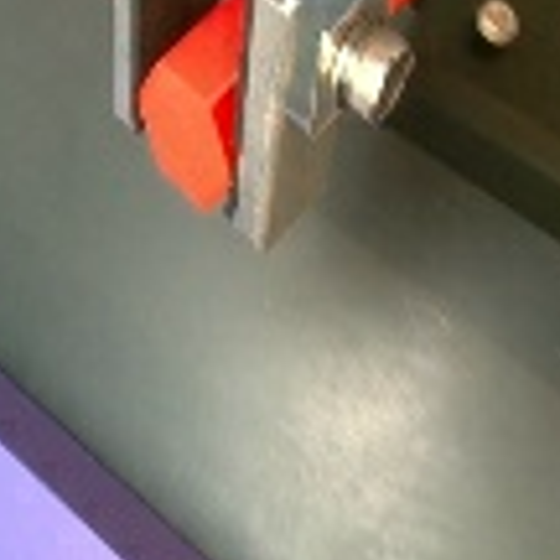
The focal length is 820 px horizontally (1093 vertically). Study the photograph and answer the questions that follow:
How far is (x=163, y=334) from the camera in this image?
0.887 ft

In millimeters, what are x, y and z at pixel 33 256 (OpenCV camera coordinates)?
(-88, -6, 283)

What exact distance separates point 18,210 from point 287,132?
18.3 centimetres

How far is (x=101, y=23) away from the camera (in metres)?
0.287

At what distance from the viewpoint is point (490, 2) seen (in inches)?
9.80

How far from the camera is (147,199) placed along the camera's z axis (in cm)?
27.7

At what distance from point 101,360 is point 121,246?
3.0 cm

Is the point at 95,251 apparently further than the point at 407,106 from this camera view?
Yes

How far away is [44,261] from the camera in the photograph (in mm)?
282

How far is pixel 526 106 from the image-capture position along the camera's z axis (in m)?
0.247

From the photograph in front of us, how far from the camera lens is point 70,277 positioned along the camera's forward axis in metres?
0.280

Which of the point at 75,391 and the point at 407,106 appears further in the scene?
the point at 75,391

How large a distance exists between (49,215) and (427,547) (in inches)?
5.98

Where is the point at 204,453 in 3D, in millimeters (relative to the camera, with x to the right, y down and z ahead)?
(-25, 42, 263)

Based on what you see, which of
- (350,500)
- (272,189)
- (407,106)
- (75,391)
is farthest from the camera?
(75,391)

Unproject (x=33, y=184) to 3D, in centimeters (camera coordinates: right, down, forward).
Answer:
(-8.9, -2.6, 28.7)

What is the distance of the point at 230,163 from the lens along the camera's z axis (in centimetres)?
14.7

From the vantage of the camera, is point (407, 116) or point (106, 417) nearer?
point (407, 116)

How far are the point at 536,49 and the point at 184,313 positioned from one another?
12.3 cm

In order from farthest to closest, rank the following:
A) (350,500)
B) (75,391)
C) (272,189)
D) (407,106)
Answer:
(75,391), (350,500), (407,106), (272,189)

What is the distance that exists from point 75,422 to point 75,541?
65 millimetres

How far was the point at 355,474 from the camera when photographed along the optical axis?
253 millimetres

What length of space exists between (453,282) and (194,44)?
12.8 centimetres
